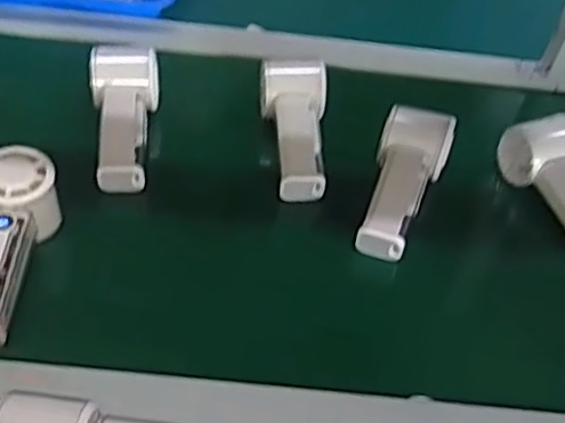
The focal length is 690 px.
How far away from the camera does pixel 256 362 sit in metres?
0.562

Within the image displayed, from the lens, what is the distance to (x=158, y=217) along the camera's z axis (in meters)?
0.618

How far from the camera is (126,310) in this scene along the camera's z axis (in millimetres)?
575

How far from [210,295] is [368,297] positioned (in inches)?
5.28

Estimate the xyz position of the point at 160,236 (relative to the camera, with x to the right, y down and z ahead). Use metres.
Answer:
(-0.108, 0.024, 0.609)

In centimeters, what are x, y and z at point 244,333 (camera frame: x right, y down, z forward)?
(-3.2, 10.4, 57.3)

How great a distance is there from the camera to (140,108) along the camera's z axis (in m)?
0.648

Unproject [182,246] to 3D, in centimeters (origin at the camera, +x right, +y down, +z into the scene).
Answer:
(-8.9, 3.3, 60.7)

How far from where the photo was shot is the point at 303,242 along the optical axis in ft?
1.997

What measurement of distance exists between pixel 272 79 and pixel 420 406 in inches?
13.21

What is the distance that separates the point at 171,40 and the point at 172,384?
439 mm

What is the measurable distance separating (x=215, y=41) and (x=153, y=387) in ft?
1.473

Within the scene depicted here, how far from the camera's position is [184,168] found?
64.9cm

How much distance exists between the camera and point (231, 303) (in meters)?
0.584

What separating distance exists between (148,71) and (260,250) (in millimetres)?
200

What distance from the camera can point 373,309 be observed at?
1.849ft

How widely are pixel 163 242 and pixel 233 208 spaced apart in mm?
71

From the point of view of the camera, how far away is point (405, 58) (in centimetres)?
79.4
